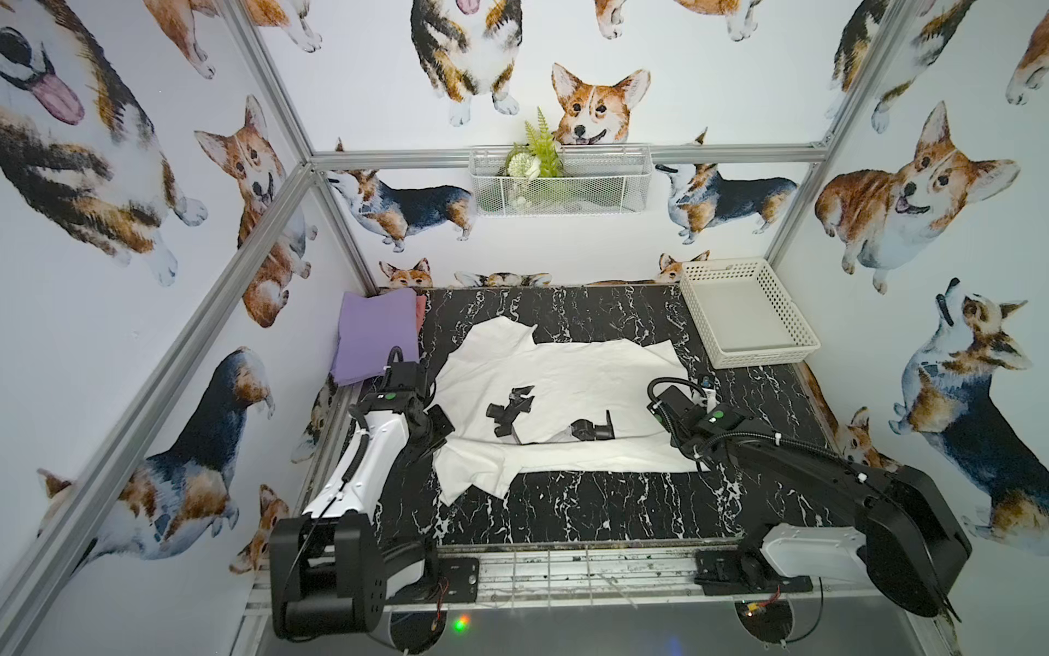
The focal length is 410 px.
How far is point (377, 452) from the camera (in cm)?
51.8
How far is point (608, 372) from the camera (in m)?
1.049
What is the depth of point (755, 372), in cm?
105.0
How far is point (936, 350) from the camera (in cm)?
72.2
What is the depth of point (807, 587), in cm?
73.9
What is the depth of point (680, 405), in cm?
67.9
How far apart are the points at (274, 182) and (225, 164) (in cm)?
13.1
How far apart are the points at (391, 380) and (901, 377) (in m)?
0.959
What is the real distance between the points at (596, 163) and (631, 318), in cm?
44.0
